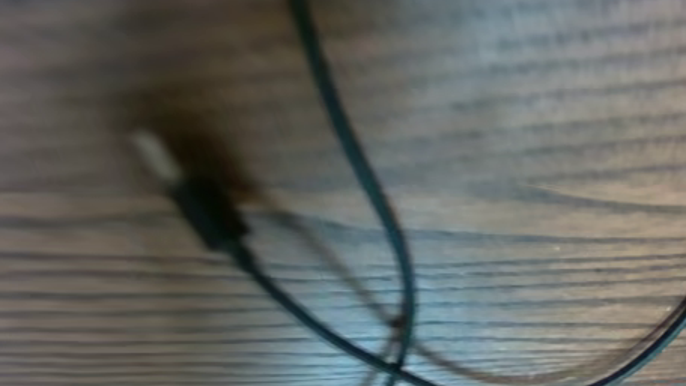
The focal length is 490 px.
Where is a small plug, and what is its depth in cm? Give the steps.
Position in the image: (199, 196)
Edge pixels: (149, 131), (235, 244)
Apparent span = √((235 - 149)² + (244 - 131)²) = 142 px
True span ≈ 3.5 cm
Distance = focal length · true span / apparent span = 490 · 3.5 / 142 = 12.1 cm
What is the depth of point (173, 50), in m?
0.11
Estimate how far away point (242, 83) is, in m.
0.12
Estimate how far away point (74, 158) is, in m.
0.12
